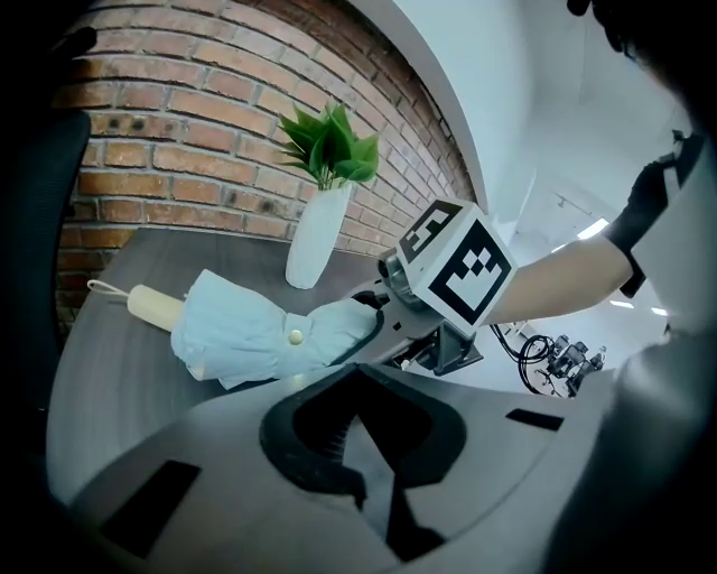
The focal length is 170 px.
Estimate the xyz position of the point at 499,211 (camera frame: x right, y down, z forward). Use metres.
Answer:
(1.226, -0.641, 1.157)

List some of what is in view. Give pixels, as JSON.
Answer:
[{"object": "umbrella", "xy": [259, 331]}]

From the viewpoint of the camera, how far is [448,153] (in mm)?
666

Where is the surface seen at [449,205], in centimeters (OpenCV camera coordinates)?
(6.4, -5.5, 10.3)

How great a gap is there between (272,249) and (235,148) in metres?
0.255

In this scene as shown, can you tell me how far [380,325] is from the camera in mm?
136

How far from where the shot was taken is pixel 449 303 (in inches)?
3.67

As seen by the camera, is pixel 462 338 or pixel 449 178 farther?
pixel 449 178

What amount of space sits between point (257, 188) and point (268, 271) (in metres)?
0.221

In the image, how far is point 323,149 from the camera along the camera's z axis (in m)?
0.179

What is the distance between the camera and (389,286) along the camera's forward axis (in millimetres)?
163

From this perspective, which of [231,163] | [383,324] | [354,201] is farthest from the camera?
[354,201]

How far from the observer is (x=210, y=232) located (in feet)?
1.066

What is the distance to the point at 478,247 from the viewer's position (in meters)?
0.086

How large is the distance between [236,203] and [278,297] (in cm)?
27.7

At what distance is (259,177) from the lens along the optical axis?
0.332 meters

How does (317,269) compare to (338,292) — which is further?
(338,292)

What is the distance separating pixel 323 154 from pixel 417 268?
200 mm
